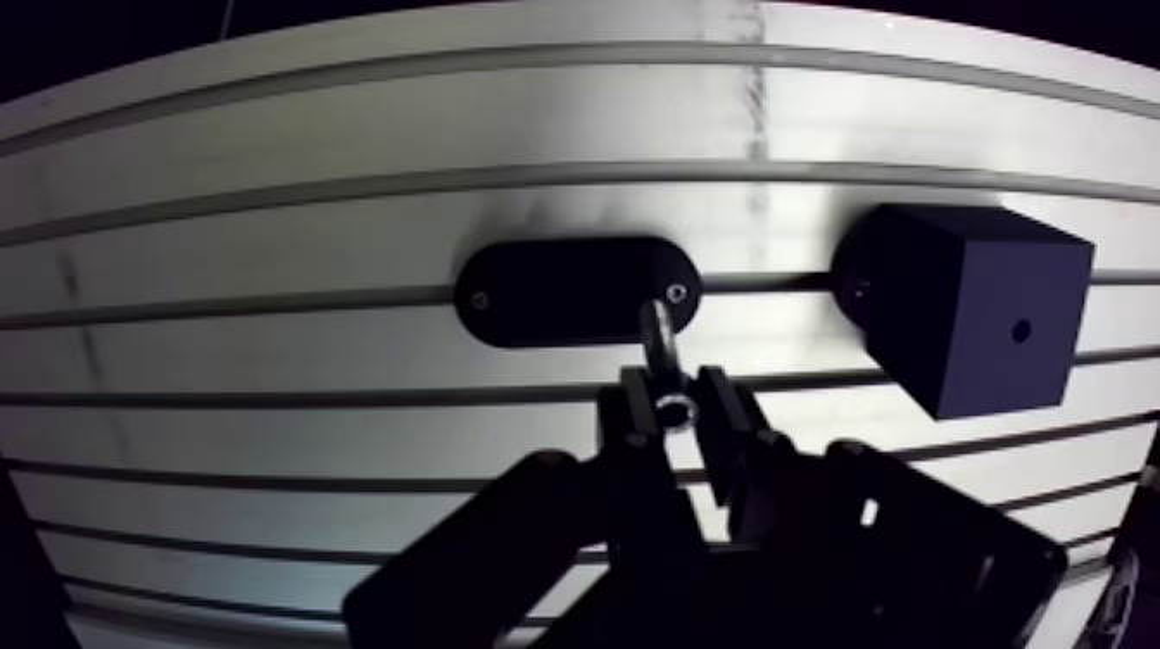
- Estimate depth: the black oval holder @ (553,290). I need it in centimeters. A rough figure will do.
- 27 cm
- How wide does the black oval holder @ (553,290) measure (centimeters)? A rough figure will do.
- 4 cm
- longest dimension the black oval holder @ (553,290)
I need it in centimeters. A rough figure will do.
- 11 cm
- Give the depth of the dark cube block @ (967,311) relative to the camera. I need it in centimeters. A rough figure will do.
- 21 cm
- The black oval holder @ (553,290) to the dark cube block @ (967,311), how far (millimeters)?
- 166 mm
